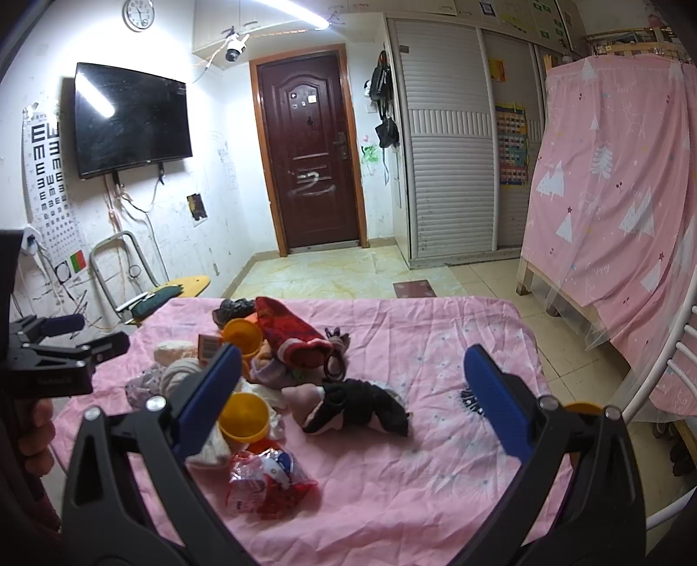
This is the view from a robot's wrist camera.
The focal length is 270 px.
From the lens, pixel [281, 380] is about 0.23 meters away.
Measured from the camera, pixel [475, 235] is 2.03 meters away.
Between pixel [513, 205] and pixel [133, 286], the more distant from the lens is pixel [513, 205].
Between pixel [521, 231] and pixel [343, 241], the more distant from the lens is pixel [343, 241].
